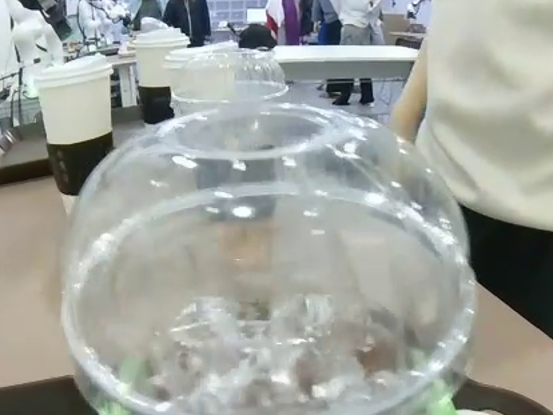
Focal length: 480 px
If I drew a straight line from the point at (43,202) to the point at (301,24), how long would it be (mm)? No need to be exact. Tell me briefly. roughly 5636 millimeters
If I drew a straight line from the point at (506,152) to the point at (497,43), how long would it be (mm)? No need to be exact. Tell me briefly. roughly 109 millimeters
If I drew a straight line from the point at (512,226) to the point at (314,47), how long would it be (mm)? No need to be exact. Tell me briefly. roughly 2085 millimeters
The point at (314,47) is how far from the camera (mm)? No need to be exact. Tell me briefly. Depth: 2374 millimeters.
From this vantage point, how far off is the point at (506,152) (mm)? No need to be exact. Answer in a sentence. The point at (506,152) sits about 440 millimeters away.
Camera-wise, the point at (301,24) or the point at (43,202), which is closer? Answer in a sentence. The point at (43,202) is the nearer one.
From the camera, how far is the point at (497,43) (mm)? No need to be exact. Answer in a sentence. It's 409 millimeters away.
